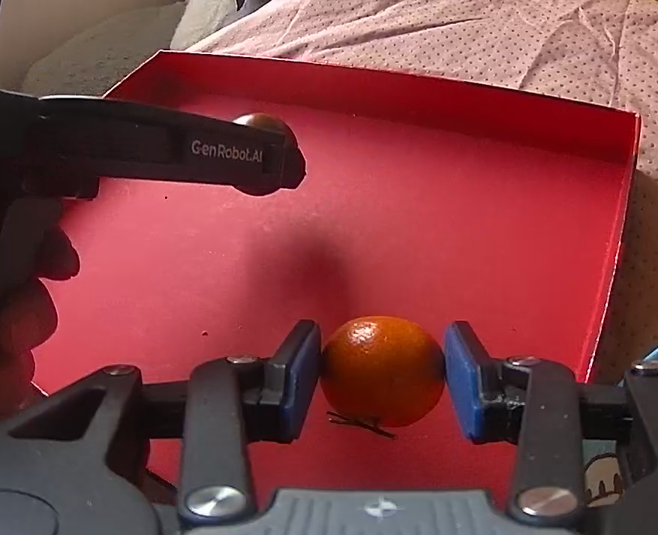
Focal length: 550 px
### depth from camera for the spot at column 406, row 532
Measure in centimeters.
Roughly 5.5 cm.

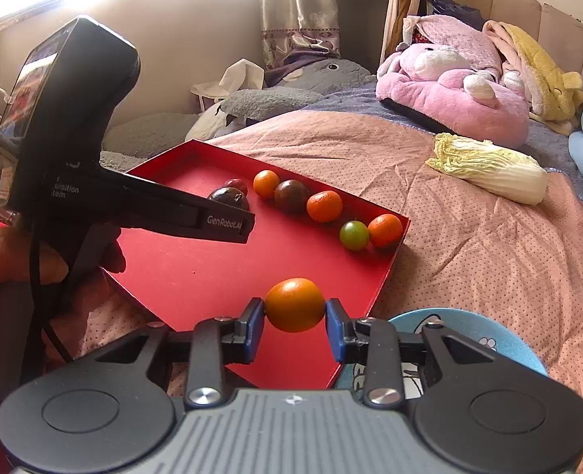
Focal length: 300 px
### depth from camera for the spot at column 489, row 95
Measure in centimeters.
Roughly 42.6 cm.

